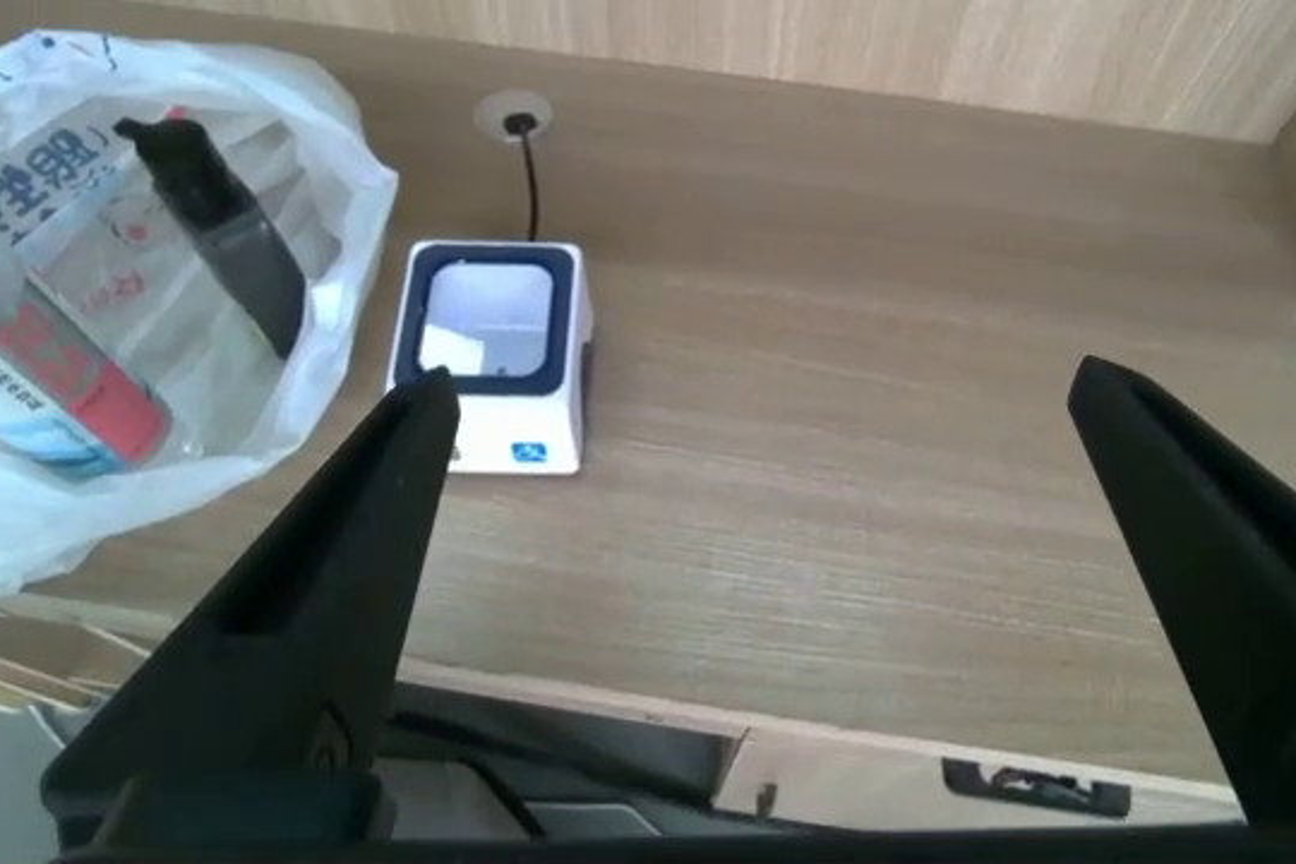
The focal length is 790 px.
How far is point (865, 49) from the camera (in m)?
0.587
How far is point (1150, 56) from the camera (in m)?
0.566
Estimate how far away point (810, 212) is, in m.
0.549
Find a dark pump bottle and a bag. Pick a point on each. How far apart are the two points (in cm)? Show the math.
Dark pump bottle: at (246, 250), depth ≈ 39.5 cm
Bag: at (42, 181), depth ≈ 46.5 cm
Gap across the image ≈ 17.4 cm
Depth gap = 46.5 - 39.5 = 7.0 cm
Straight-line distance = sqrt(gap across the image^2 + depth gap^2) = sqrt(17.4^2 + 7.0^2) = 18.8 cm
